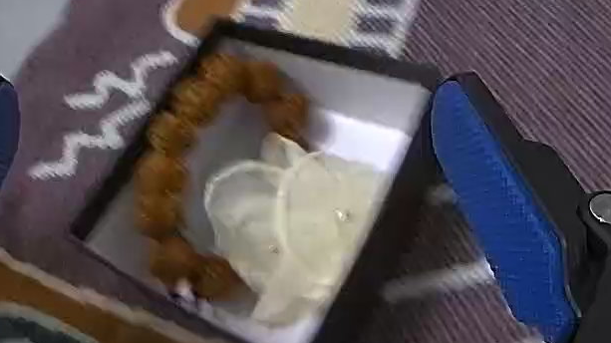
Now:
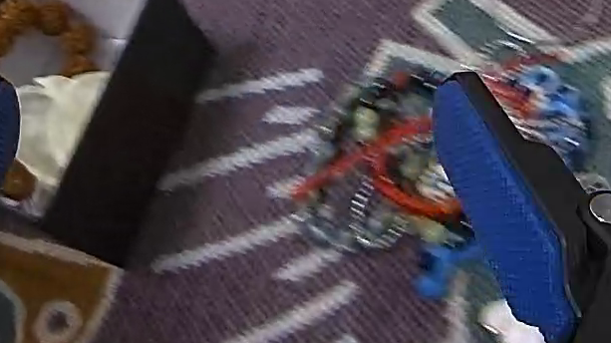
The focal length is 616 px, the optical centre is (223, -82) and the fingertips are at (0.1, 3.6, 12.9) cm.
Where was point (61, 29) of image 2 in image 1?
[271, 97]
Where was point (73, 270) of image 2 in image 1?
out of view
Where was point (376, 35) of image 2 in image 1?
out of view
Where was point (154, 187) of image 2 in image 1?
[378, 296]
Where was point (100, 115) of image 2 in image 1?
[369, 232]
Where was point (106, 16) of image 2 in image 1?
[326, 88]
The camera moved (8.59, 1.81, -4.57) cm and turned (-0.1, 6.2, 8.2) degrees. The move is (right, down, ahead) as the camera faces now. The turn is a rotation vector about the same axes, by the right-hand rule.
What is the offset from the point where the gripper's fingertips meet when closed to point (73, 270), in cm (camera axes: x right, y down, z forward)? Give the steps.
Match in image 1: out of view, so can't triangulate
Depth by eye: about 22.9 cm
Right of the camera: about -6.5 cm
Down from the camera: about 15.2 cm
Offset = (right, down, depth) - fingertips = (-6.5, 15.2, 22.9) - (0.1, 3.6, 12.9) = (-6.6, 11.6, 10.0) cm
Between the fingers? no
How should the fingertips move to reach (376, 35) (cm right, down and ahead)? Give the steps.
Match in image 1: out of view, so can't triangulate
Depth by eye: about 26.1 cm
Right of the camera: about 6.7 cm
Down from the camera: about 5.1 cm
Offset = (right, down, depth) - fingertips = (6.7, 5.1, 26.1) - (0.1, 3.6, 12.9) = (6.6, 1.5, 13.2) cm
Between the fingers? no
